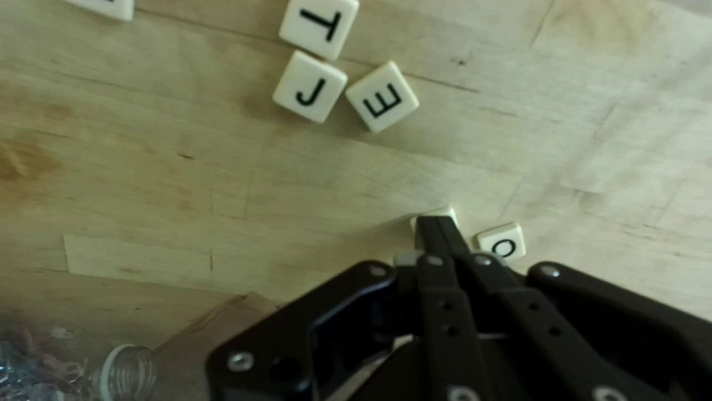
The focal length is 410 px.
> Find which of the half-hidden tile at (x=441, y=211) and pixel (x=458, y=245) lies farther from the camera.
the half-hidden tile at (x=441, y=211)
